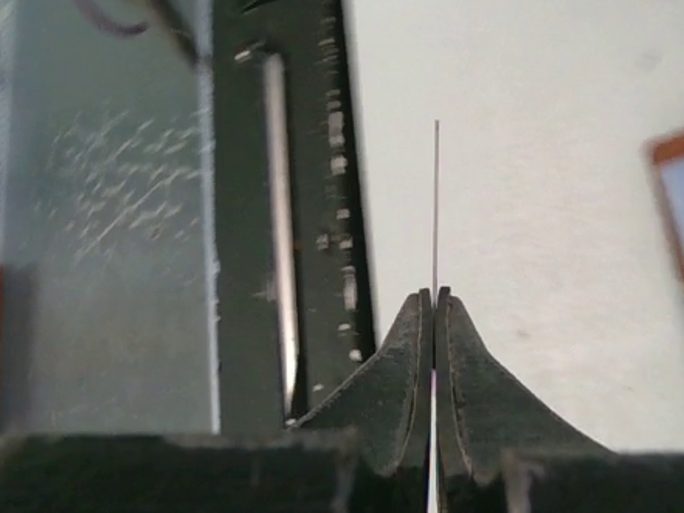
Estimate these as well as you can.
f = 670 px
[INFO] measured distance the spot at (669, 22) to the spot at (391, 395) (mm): 253
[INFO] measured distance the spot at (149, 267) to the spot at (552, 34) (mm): 340
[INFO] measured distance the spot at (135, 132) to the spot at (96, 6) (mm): 163
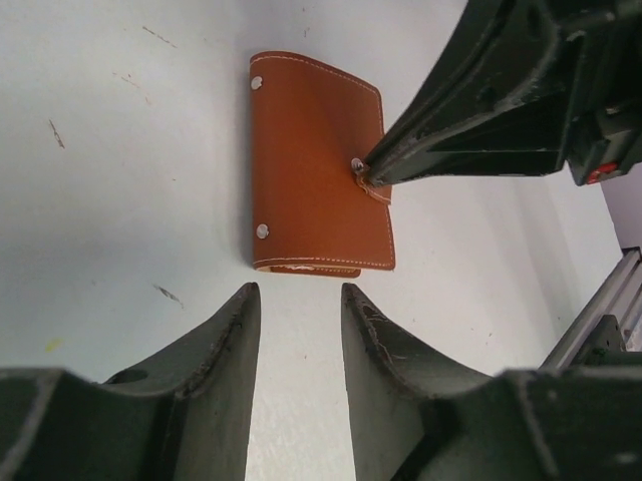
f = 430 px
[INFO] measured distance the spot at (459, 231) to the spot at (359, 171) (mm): 143
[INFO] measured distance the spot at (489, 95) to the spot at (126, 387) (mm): 132
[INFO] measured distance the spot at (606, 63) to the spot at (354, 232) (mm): 116
